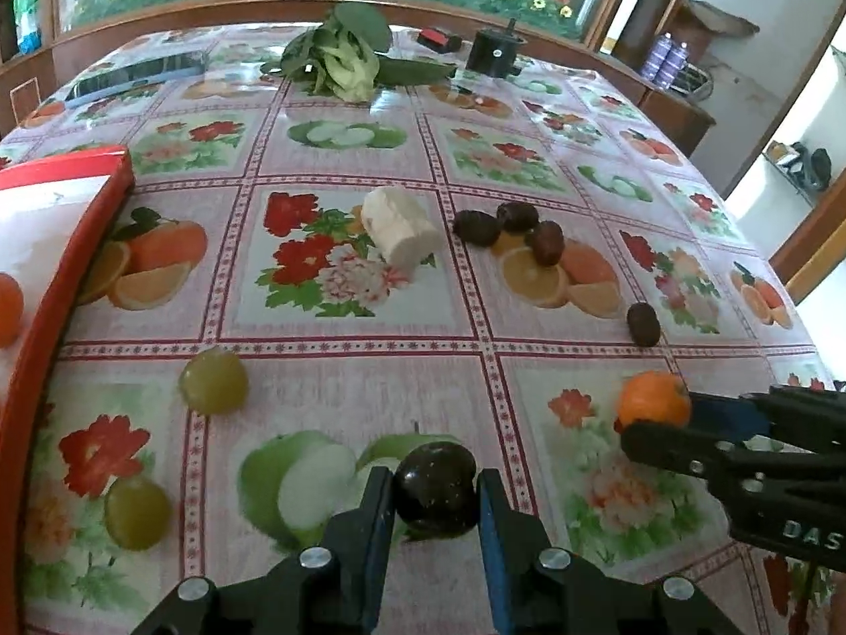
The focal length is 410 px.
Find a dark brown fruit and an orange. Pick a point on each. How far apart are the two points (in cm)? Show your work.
Dark brown fruit: pixel (478, 229), depth: about 20.8 cm
Orange: pixel (147, 289), depth: about 15.4 cm
Difference in the image plane: about 16.0 cm
Depth difference = 20.8 - 15.4 = 5.4 cm
Total distance = sqrt(difference in the image plane^2 + depth difference^2) = sqrt(16.0^2 + 5.4^2) = 16.9 cm
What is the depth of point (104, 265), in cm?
15.3
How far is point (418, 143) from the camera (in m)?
0.27
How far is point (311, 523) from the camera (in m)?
0.12
